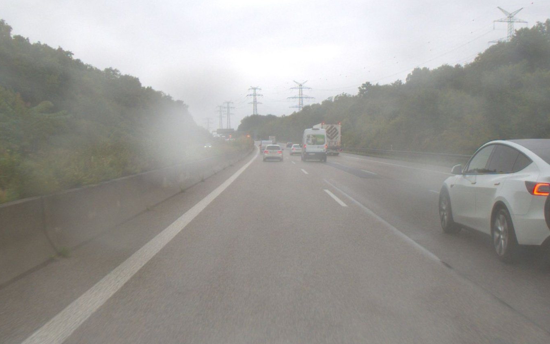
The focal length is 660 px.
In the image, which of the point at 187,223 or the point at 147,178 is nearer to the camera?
the point at 187,223

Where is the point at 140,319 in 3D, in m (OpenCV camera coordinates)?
(-1.19, 1.24, 5.87)

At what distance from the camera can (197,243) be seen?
10.2 metres

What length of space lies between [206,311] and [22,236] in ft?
9.40

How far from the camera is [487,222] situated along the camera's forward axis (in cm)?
959

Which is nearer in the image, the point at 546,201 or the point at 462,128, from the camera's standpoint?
the point at 546,201

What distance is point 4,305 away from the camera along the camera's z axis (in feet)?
20.9

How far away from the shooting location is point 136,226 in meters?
12.2

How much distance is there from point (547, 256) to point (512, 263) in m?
1.79

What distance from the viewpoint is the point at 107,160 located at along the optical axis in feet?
45.1

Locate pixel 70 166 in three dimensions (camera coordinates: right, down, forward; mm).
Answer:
(-3963, -110, 12783)

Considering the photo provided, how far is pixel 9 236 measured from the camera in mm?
7494

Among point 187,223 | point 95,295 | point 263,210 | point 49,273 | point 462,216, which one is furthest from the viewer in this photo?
point 263,210

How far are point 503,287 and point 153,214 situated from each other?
8.84 meters

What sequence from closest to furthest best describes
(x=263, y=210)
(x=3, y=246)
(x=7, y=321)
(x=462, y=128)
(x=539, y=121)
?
(x=7, y=321) < (x=3, y=246) < (x=263, y=210) < (x=539, y=121) < (x=462, y=128)

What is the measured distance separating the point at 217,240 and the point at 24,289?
3.97 m

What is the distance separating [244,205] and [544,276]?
400 inches

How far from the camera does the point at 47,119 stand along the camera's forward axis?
13374 mm

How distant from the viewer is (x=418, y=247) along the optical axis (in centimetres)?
985

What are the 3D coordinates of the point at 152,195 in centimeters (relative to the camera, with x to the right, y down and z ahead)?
(-298, 55, 1612)

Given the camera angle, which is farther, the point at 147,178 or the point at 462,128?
the point at 462,128

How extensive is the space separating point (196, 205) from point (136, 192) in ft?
7.27

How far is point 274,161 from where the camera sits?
55.3 metres
